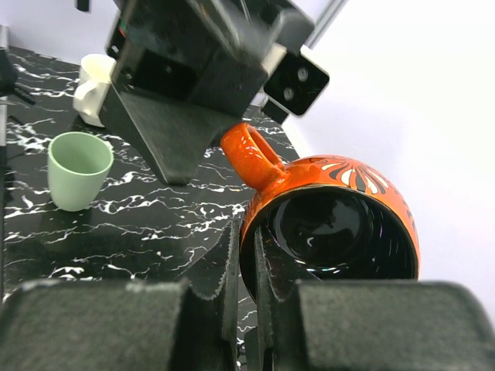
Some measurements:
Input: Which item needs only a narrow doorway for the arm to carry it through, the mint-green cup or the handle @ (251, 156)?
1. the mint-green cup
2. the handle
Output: 2. the handle
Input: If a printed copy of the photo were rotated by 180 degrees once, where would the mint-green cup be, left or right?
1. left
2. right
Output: 2. right
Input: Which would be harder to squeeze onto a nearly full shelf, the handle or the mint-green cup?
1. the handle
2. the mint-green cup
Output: 2. the mint-green cup
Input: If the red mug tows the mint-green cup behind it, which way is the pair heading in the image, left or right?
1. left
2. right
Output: 2. right
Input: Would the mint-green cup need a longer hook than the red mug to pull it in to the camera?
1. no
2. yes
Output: 2. yes
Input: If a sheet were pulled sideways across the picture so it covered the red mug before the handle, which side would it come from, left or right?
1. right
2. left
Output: 1. right
